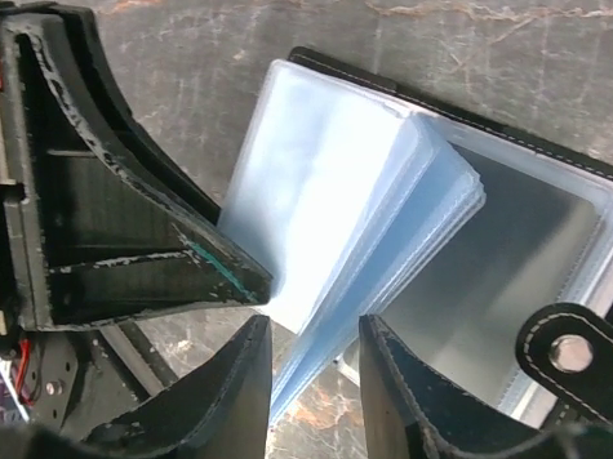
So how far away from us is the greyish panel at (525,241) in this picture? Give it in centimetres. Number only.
16.7
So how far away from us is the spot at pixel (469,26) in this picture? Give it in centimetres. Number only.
18.4
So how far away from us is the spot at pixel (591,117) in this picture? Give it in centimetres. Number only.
15.6
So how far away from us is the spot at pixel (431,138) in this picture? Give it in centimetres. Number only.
18.1
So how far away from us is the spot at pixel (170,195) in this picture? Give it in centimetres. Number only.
19.1
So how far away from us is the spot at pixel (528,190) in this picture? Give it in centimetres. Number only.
16.7
